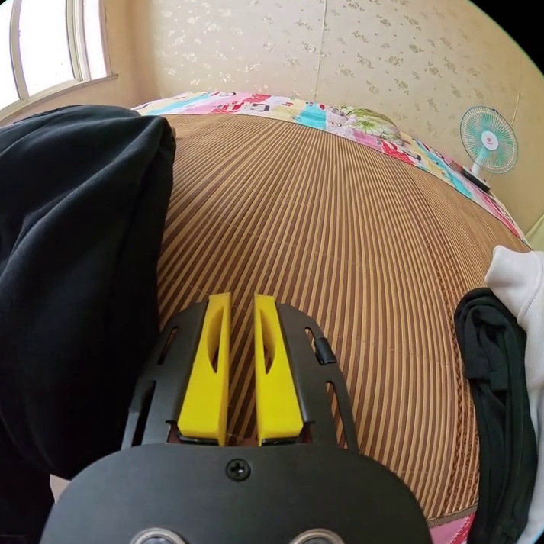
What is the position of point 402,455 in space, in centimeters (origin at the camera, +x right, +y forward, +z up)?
(9.1, 9.2, -11.0)

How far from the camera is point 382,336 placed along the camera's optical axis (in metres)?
0.15

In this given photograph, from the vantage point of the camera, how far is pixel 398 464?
3.47 inches

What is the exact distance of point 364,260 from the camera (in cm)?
20.6

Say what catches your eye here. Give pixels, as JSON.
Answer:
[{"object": "black pants", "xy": [62, 252]}]

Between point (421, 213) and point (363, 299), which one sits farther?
point (421, 213)

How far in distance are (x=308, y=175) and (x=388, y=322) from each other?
0.25m

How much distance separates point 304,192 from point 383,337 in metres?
0.20

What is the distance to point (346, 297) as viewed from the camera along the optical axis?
0.17 metres

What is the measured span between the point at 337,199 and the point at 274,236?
0.443 feet

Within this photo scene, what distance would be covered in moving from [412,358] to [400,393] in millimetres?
33

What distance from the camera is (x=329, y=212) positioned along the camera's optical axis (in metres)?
0.25

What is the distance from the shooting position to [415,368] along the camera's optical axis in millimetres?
136

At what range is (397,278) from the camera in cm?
19.9

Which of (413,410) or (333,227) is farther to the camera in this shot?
(333,227)

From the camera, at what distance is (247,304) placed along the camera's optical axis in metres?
0.15

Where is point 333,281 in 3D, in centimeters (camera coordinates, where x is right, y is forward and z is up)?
(5.2, 17.9, -0.7)

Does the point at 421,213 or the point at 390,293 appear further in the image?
the point at 421,213
